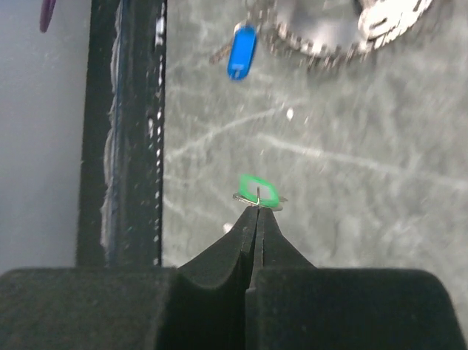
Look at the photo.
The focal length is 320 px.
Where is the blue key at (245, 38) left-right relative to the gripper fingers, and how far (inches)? left 0.7 inches
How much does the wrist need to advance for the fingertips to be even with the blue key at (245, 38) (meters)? 0.191 meters
